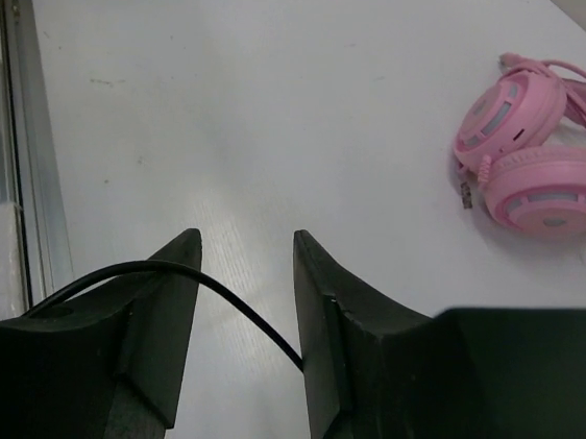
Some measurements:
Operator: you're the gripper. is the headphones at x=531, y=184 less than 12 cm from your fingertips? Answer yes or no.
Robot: no
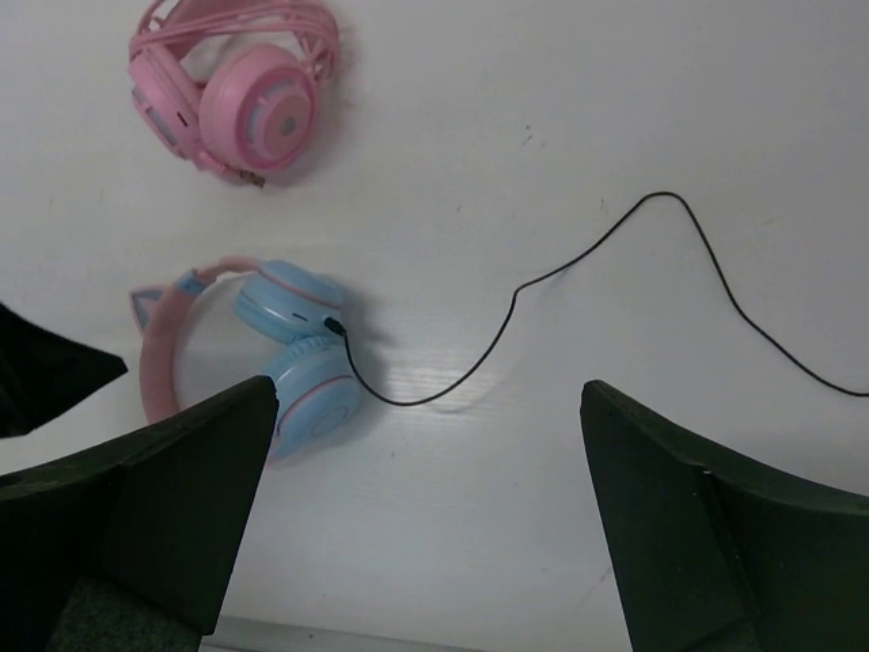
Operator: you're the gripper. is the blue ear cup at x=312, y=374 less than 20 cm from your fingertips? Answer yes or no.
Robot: no
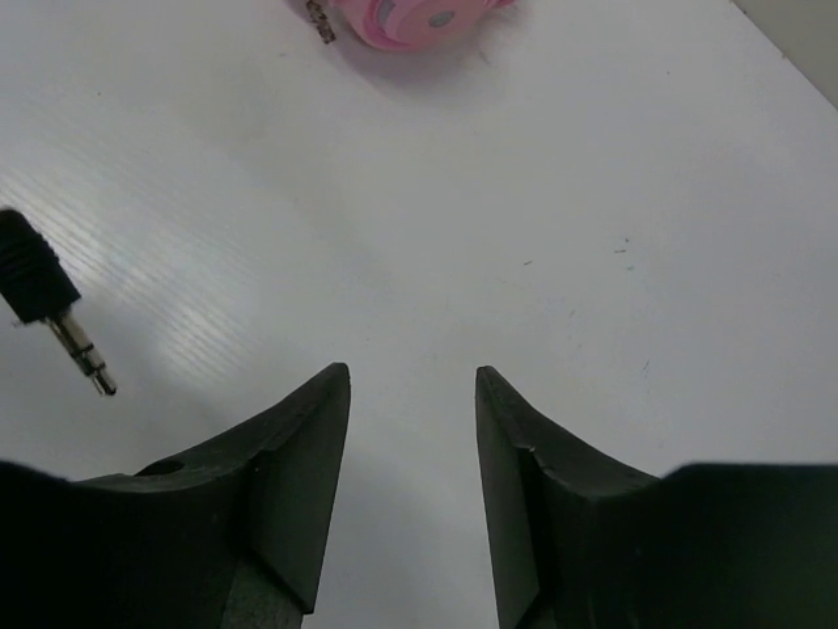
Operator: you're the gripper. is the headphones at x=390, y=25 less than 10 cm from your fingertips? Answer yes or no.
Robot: no
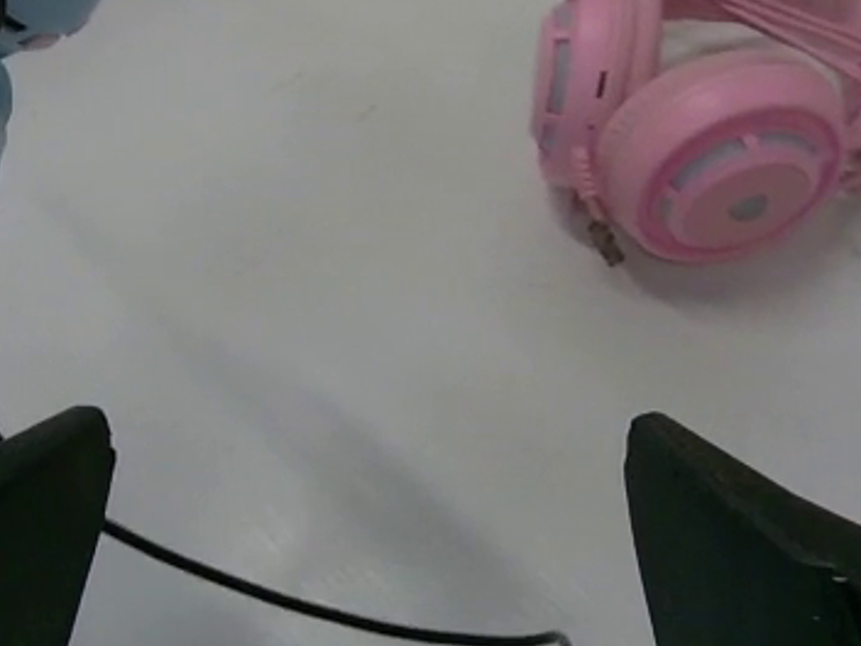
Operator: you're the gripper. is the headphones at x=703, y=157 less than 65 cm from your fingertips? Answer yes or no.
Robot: yes
